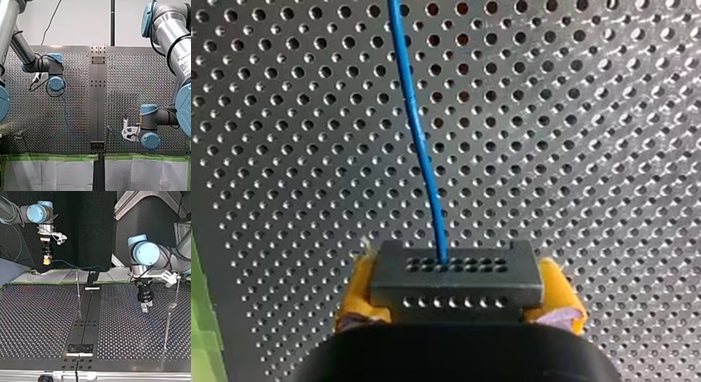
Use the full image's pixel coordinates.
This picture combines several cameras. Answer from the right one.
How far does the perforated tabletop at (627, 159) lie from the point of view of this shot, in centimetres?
Approximately 37.5 cm.
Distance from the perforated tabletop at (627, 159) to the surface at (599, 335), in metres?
Approximately 0.184 m.
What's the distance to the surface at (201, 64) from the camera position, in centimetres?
Approximately 35.5 cm.
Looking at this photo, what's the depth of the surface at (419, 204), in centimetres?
Approximately 40.1 cm.
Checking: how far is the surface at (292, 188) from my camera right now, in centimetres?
Approximately 39.9 cm.
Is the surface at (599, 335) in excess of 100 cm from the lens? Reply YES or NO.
NO.
